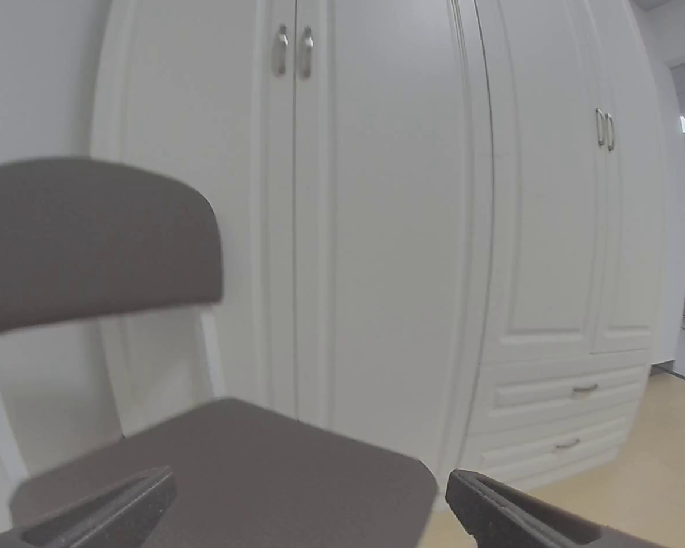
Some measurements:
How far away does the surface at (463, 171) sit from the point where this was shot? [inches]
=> 22.9
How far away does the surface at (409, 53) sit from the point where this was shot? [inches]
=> 21.5
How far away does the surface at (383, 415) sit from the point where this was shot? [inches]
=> 23.3
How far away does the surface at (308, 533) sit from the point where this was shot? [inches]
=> 7.6
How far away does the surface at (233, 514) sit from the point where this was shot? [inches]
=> 8.1
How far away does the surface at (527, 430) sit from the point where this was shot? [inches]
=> 26.3
